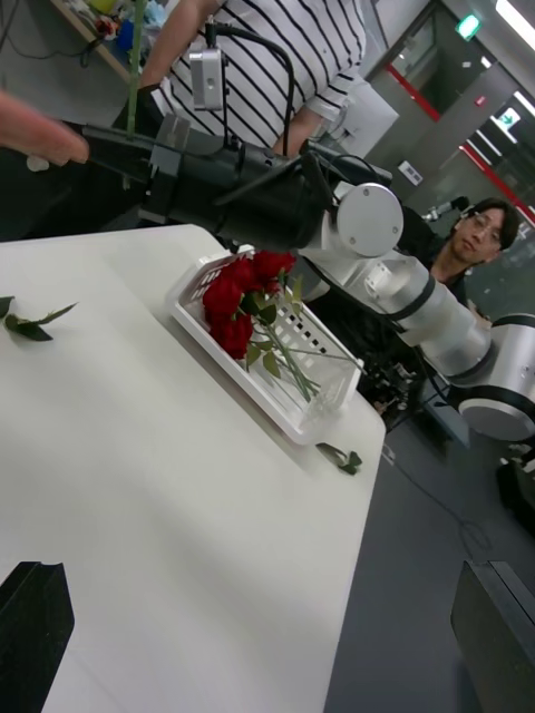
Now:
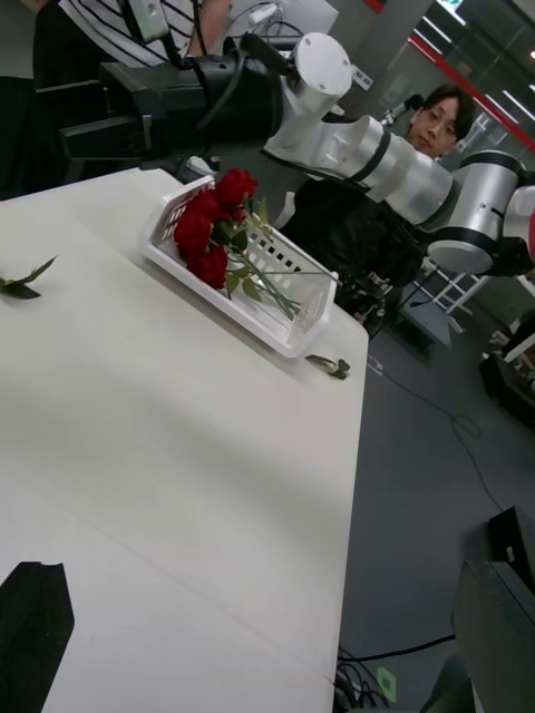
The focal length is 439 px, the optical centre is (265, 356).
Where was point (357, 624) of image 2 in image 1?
out of view
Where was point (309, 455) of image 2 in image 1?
[302, 559]
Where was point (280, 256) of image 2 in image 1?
[307, 334]
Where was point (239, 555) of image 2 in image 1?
[200, 679]
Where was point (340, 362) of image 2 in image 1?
[352, 455]
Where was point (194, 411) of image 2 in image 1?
[185, 491]
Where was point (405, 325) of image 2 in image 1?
[424, 416]
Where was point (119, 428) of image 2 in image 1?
[99, 499]
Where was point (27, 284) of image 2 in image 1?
[41, 326]
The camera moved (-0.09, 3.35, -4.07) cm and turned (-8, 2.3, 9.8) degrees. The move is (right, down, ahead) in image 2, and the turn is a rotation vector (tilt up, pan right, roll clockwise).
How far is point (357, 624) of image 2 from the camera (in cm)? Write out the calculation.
Same point in image 1: out of view, so can't triangulate
Depth by eye ≈ 147.9 cm
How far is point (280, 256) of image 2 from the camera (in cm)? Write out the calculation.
Same point in image 1: (307, 334)
Lens distortion: small
Corrected for the turn = (307, 334) rotated by (8, -2.3, -9.8) degrees = (280, 267)
Disparity in y = 267 − 256 = 11 px
Pixels from centre = 267 − 356 = -89 px
Depth = (focal length × move down − pixels from centre × move ahead) ÷ disparity = (439 × 3.35 − (-89) × (-4.07)) ÷ 11 = (1470.65 − 362.23) ÷ 11 = 1108.42 ÷ 11 = 100.8 cm
